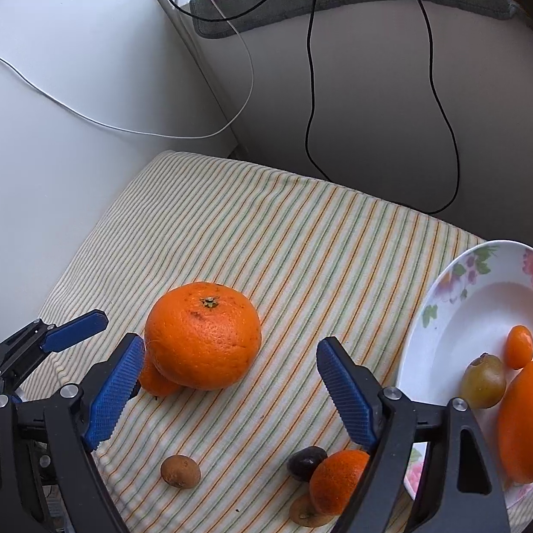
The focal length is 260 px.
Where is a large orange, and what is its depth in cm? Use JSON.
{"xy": [203, 336], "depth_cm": 13.3}
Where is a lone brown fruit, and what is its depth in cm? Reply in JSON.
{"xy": [180, 470], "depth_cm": 12.8}
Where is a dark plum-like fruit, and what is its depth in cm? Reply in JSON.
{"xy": [306, 463], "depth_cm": 11.0}
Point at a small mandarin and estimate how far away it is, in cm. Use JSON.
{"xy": [154, 380], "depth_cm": 16.4}
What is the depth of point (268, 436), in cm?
14.2
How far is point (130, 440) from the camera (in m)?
0.168
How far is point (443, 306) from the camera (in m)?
0.111
